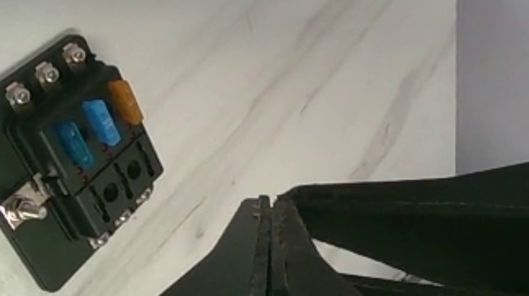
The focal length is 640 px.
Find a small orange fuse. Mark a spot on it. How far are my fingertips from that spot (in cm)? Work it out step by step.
Where the fingertips would meet: pixel (243, 205), depth ≈ 15.0 cm
Small orange fuse: pixel (123, 97), depth ≈ 25.6 cm
Forward = object depth - fingertip depth = 25.6 - 15.0 = 10.6 cm
Right of the fingertips ≈ -5.2 cm
Down from the fingertips ≈ -3.0 cm
Total distance = sqrt(forward^2 + right^2 + down^2) = sqrt(10.6^2 + (-5.2)^2 + (-3.0)^2) = 12.2 cm
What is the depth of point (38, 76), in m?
0.25
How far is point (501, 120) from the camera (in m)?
0.68
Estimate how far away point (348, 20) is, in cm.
46.5
